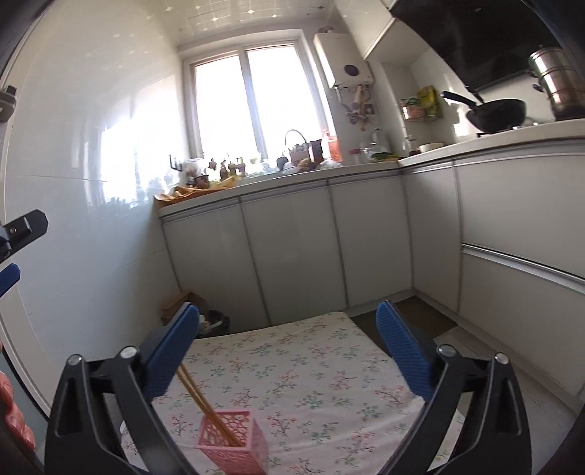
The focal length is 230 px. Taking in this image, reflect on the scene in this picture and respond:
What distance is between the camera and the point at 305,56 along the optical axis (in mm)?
1429

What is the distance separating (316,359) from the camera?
0.46 meters

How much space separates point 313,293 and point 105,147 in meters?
1.08

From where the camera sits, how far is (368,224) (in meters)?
1.02

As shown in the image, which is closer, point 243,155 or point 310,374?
point 310,374

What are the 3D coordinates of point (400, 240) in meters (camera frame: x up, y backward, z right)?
(0.010, -1.045, 0.570)

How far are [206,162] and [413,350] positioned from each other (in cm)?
164.2

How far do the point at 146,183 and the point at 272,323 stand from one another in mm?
893

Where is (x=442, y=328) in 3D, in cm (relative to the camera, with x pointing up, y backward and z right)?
(-39.2, -79.2, 70.4)

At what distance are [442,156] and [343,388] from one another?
2.666 feet

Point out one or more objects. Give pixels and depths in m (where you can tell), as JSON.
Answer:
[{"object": "floral cloth", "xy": [311, 372], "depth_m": 0.421}, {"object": "pink perforated holder", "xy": [239, 460]}]

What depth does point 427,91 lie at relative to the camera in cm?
104.2

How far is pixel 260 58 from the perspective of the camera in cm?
144.9

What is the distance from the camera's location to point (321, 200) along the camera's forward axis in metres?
0.98

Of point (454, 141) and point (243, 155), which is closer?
point (454, 141)

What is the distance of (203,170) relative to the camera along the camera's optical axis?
1.45 m

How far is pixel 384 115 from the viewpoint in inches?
52.76

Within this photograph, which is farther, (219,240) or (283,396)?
(219,240)
